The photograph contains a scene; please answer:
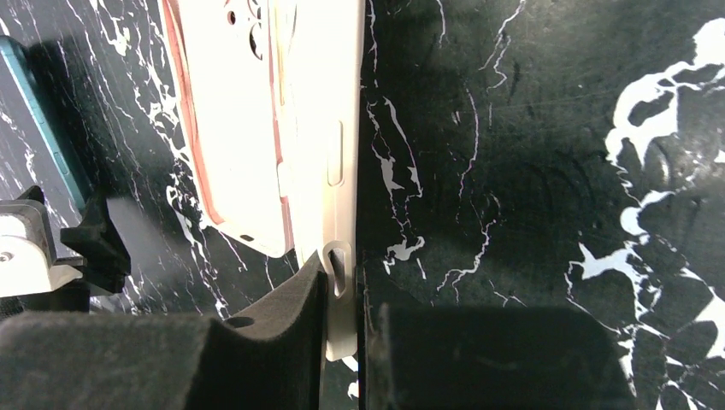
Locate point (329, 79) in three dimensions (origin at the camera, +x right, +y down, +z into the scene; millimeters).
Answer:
(-8, -30, 85)

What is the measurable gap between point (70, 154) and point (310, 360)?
386 millimetres

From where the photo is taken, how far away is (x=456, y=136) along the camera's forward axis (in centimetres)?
14.1

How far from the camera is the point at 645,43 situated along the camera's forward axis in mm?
101

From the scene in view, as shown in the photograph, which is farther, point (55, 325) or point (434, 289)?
point (434, 289)

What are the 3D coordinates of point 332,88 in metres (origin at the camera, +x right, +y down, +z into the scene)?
(-0.007, -0.028, 0.086)

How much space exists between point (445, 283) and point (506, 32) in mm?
106

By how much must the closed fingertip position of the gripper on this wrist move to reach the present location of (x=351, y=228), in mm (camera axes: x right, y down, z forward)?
(5, -12, -40)

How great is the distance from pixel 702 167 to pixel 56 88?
0.430 m

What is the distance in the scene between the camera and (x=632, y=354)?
0.452 ft

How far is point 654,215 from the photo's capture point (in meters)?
0.116

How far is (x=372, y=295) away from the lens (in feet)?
0.301

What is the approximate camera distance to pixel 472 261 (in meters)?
0.160

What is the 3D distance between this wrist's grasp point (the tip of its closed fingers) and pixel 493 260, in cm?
6.2

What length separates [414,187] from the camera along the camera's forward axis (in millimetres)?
160

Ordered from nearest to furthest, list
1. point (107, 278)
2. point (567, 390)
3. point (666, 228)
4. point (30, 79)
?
point (567, 390) < point (666, 228) < point (107, 278) < point (30, 79)

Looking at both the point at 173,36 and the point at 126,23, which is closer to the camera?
the point at 173,36

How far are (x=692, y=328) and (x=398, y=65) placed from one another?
137mm

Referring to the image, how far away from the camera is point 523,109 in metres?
0.124

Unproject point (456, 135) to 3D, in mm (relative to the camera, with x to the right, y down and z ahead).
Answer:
(36, -28, 140)

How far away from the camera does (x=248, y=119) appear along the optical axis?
19.3 cm

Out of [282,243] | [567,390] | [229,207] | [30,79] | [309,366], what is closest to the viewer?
[567,390]

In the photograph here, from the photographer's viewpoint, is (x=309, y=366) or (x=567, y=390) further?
(x=309, y=366)

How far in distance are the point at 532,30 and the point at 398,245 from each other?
0.340ft

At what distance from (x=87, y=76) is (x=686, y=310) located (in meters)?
0.378

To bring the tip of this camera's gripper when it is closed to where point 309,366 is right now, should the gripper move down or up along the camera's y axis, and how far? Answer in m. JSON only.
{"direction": "down", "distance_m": 0.017}

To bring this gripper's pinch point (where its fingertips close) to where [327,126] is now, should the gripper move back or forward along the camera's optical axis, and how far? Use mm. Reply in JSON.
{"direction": "back", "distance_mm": 58}
